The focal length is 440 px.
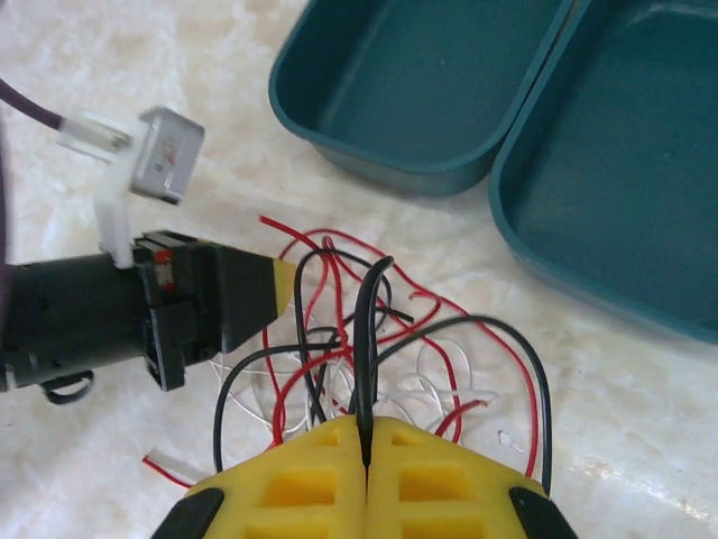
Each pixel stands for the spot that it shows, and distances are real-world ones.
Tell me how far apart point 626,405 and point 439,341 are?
0.11 metres

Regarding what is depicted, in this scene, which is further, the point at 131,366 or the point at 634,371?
the point at 131,366

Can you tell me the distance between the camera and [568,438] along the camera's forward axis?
25.1 cm

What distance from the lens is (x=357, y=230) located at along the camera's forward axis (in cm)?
32.0

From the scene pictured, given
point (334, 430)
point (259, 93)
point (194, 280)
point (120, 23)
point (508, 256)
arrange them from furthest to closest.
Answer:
point (120, 23) > point (259, 93) > point (508, 256) > point (194, 280) > point (334, 430)

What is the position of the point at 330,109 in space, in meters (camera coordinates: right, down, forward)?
(-0.023, -0.129, 0.346)

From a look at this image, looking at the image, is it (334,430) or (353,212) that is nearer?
(334,430)

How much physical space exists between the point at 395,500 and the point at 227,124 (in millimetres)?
375

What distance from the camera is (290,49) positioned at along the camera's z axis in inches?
11.70

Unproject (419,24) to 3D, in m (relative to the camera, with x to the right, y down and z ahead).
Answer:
(0.048, -0.200, 0.350)

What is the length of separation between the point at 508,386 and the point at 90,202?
1.248ft

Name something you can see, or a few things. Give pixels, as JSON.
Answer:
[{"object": "black strand", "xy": [365, 337]}]

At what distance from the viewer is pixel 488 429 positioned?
0.861ft

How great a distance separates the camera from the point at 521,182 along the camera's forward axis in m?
0.28

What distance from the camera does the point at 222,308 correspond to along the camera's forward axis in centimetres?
23.0

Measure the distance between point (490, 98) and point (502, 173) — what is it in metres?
0.11

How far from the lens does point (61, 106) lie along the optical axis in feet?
1.45

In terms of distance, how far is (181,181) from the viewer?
219 millimetres
